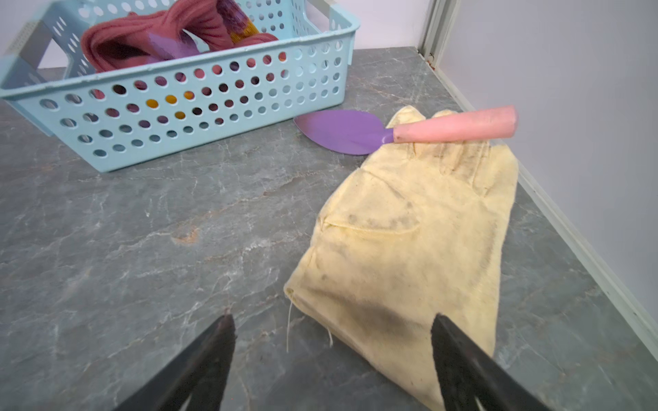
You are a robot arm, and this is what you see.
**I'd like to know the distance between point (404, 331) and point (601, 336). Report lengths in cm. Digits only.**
12.7

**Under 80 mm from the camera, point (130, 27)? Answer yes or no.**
No

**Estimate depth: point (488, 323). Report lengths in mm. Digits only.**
143

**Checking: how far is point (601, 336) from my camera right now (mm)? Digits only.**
147

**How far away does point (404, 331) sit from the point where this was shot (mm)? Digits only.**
143

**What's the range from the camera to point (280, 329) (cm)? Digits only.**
15.1

